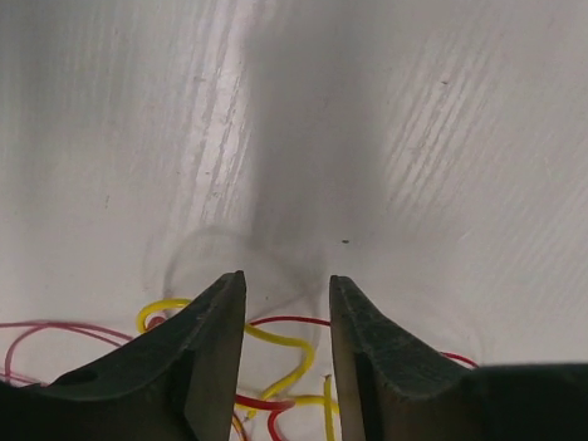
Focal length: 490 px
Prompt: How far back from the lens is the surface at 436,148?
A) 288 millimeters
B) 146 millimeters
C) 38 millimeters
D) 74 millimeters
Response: B

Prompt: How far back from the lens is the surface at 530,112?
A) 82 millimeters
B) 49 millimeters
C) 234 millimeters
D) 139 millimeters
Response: D

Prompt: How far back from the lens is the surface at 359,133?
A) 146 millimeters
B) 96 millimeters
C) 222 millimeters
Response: A

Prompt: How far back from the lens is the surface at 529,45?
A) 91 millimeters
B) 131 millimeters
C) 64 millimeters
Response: B

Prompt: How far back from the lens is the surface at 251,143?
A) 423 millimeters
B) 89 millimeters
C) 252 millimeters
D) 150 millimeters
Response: D

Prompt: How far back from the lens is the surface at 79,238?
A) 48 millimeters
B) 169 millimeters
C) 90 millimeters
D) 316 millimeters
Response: B

